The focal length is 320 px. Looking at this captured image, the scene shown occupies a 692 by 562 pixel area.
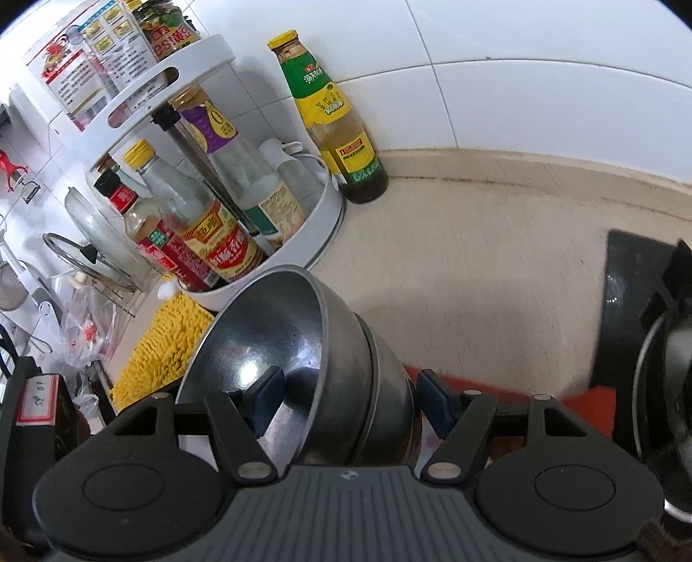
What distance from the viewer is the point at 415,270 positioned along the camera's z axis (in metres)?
0.34

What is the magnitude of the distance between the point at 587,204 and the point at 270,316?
0.36 m

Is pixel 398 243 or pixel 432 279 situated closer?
pixel 432 279

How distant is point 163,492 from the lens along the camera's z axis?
0.04 m

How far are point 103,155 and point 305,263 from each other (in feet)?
0.92

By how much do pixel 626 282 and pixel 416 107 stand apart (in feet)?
1.03

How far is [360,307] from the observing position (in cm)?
34.6

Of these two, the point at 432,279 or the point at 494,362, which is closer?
the point at 494,362

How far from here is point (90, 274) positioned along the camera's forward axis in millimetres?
482

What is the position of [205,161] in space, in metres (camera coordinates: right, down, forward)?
(-0.181, -0.176, 0.351)

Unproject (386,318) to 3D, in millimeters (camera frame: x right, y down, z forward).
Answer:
(38, 18, 323)

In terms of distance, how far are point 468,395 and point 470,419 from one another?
0.02m

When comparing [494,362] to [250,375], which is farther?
[494,362]

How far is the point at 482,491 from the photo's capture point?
4.9 cm

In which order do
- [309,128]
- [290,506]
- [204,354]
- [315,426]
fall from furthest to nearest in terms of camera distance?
[309,128]
[204,354]
[315,426]
[290,506]

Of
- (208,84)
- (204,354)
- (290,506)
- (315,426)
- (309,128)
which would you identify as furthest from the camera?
(208,84)

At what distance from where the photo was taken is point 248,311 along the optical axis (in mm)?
171

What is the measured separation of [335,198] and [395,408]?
36.2cm

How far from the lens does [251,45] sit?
35.0 cm

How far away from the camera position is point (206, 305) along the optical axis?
424 millimetres

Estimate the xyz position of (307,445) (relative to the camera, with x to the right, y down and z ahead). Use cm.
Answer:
(-1.2, 4.0, 8.3)

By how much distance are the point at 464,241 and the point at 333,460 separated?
304 mm

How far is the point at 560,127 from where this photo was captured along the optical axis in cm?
26.0
